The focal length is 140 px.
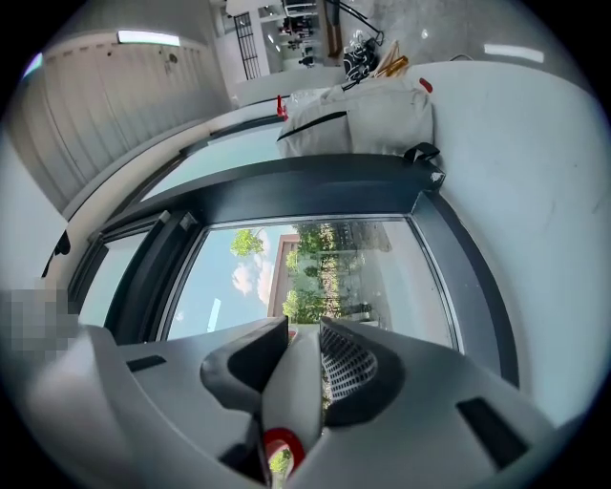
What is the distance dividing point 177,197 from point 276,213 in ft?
0.877

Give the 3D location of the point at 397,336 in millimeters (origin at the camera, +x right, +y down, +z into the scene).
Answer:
(51, 49, 63)

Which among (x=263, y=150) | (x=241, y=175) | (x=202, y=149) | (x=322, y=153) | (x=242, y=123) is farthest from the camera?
(x=242, y=123)

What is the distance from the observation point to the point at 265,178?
0.263 meters

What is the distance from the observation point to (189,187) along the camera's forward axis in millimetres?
288

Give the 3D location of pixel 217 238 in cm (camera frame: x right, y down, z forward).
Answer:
(-25.1, -2.5, 37.8)

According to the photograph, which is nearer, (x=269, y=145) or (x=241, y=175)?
(x=241, y=175)

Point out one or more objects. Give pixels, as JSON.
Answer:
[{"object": "glass", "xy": [314, 267]}]

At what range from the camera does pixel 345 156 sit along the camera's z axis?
10.78 inches

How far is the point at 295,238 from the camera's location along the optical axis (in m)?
0.355

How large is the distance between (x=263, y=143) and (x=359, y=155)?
91.9cm

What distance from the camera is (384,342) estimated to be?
0.059 meters

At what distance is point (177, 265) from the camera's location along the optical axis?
0.928 ft

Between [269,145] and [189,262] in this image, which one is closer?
[189,262]

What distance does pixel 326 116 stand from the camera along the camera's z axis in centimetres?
25.1

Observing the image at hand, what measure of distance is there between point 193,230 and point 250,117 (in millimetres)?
2853

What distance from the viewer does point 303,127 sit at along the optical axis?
0.280m
